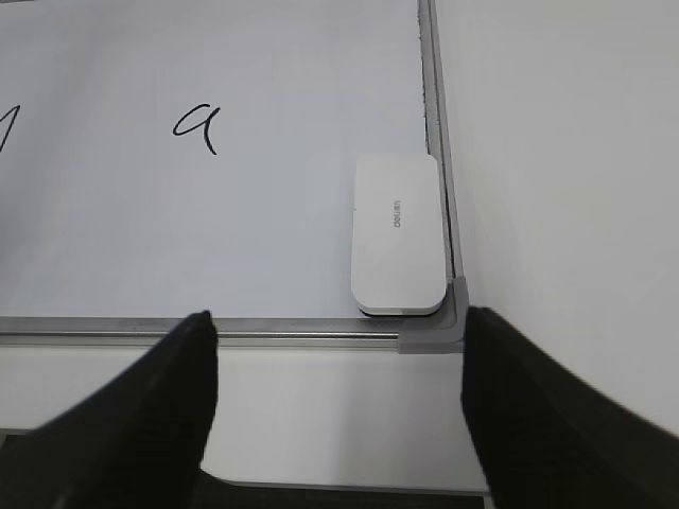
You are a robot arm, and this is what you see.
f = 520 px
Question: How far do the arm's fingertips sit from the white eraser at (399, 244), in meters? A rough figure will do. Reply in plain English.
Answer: The separation between the fingertips and the white eraser at (399, 244) measures 0.23 meters.

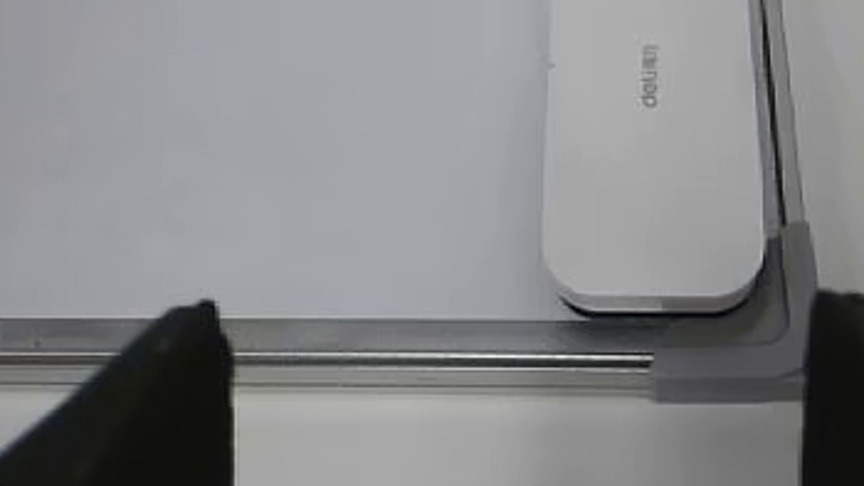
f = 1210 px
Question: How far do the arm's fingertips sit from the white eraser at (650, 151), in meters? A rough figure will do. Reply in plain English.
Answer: The separation between the fingertips and the white eraser at (650, 151) measures 0.22 meters.

